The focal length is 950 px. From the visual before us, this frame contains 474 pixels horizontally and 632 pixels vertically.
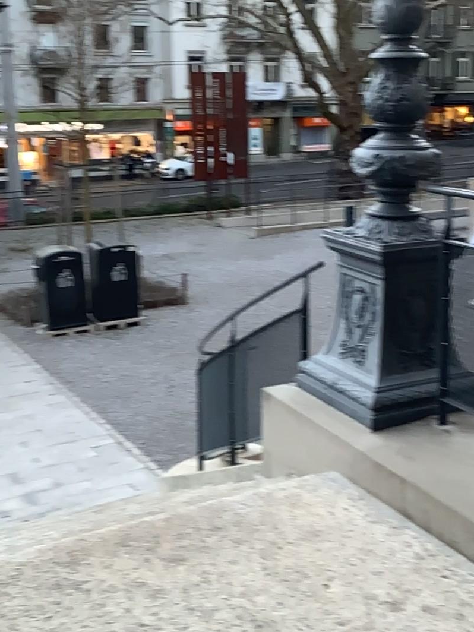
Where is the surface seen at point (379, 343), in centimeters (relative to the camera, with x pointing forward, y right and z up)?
(402, 60, -12)

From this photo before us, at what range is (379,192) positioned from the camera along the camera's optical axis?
4007mm

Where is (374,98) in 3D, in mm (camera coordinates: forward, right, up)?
(3935, 583, 922)

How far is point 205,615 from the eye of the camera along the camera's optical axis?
2970 millimetres

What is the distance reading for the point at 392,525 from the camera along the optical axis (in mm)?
3465

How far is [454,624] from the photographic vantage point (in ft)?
9.33

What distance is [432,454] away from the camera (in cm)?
367

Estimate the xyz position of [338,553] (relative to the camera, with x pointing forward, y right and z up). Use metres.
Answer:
(3.31, 0.35, -0.81)

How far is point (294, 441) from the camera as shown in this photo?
4.22 metres

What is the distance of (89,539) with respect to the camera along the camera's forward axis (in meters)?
3.43

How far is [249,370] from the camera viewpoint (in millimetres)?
4566

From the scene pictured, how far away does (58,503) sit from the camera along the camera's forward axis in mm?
3753
